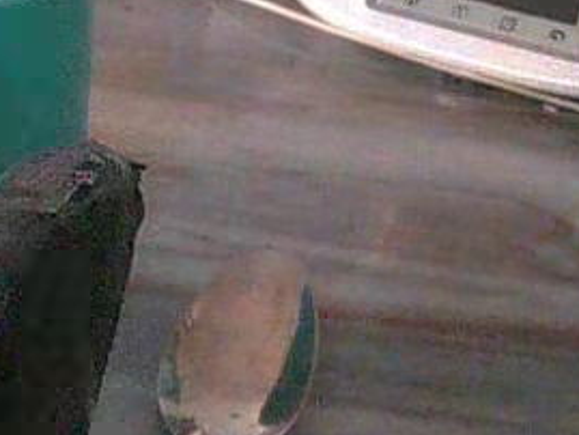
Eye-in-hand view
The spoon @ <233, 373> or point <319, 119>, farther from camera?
point <319, 119>
